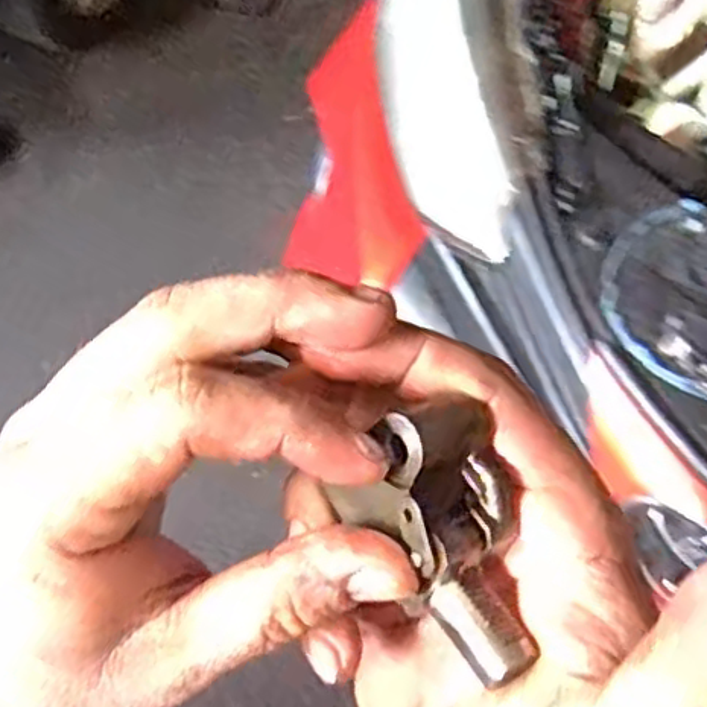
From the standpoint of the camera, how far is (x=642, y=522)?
2.532ft

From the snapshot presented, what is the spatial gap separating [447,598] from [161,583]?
2.51 inches

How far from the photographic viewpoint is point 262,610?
187 mm

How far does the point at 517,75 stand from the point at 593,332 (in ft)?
0.995

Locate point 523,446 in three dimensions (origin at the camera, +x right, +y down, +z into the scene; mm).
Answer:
(37, 21, 198)

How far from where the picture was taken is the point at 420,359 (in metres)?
0.201

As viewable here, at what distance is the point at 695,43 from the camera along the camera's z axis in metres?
1.314

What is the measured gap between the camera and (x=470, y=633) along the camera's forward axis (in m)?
0.188

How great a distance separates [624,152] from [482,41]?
19.0 centimetres

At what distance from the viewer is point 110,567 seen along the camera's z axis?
0.599 ft

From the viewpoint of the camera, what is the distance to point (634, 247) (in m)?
0.854

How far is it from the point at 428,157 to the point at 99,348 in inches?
34.73

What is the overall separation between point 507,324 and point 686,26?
0.710 meters

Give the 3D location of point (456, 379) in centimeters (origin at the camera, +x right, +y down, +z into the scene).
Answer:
(2.3, 0.6, 20.2)

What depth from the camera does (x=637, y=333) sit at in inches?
32.02

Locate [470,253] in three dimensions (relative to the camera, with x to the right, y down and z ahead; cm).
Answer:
(11.8, -10.3, 93.6)

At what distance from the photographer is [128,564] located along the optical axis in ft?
0.607

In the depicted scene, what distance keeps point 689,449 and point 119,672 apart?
2.173 feet
